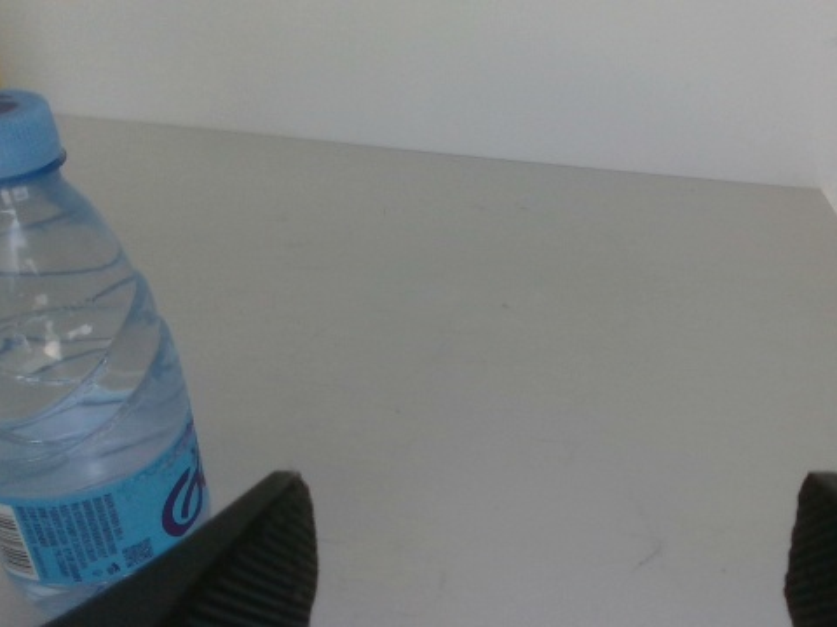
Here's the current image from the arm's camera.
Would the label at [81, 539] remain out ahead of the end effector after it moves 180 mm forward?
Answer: no
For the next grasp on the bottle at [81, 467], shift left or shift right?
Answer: left
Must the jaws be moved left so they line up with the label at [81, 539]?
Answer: yes
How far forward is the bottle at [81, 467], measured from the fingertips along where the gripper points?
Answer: 8.6 cm
